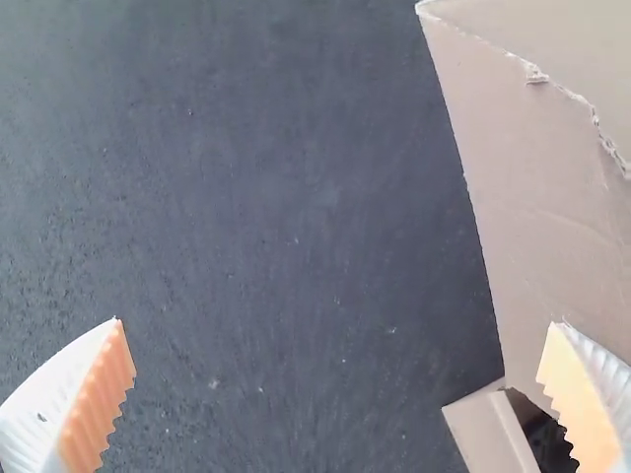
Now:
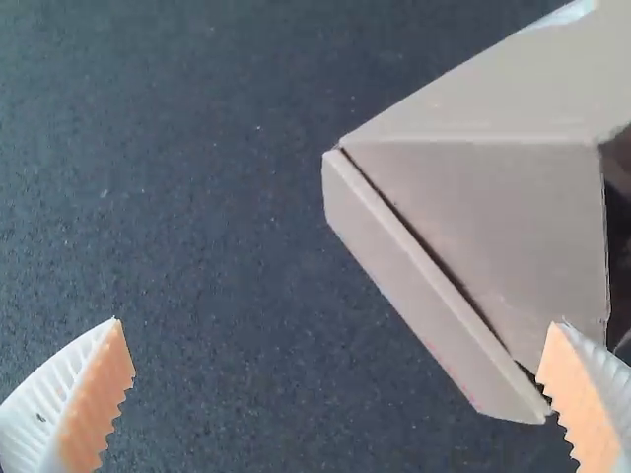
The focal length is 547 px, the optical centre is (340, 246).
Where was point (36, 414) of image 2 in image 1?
on the gripper
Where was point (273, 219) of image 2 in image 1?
[404, 437]
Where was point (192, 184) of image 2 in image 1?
[319, 392]
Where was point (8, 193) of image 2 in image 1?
hidden
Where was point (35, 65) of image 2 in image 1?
[114, 194]
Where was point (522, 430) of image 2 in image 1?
out of view
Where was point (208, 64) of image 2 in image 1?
[335, 245]
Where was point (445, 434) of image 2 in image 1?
out of view
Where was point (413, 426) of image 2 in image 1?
out of view
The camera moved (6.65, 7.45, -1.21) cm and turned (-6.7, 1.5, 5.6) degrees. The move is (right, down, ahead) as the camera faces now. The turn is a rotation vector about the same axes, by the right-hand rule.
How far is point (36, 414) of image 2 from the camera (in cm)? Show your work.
In image 1: it moves with the camera, so can't triangulate
Estimated depth: about 8.7 cm
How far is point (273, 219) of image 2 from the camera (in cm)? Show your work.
In image 1: (404, 437)
Lens distortion: too large to triangulate
Estimated depth: about 27.4 cm
